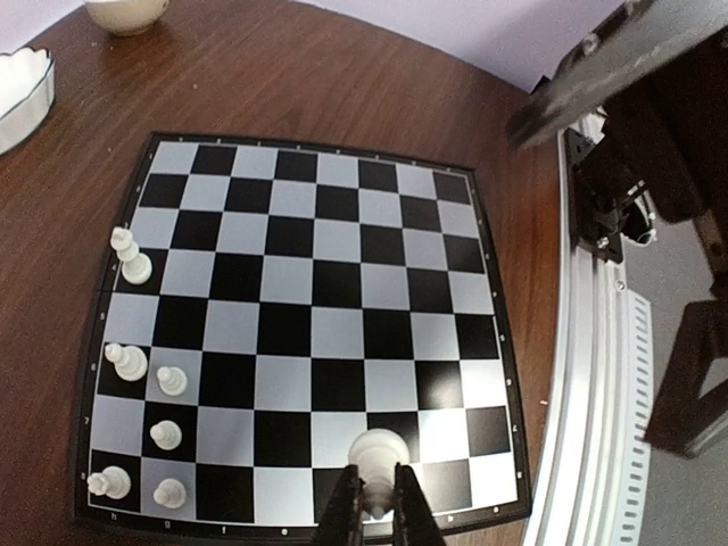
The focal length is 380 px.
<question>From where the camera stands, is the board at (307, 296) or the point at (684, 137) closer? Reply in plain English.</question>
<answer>the point at (684, 137)</answer>
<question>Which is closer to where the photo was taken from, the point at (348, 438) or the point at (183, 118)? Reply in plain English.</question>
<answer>The point at (348, 438) is closest.</answer>
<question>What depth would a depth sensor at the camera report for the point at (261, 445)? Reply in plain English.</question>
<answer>Close to 7.4 inches.</answer>
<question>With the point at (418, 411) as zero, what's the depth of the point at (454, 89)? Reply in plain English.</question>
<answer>The point at (454, 89) is farther by 7.5 inches.</answer>
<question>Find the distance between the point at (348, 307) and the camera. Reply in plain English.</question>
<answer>Roughly 9.3 inches.</answer>
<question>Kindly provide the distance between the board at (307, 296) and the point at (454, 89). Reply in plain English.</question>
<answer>Somewhere around 12.8 inches.</answer>
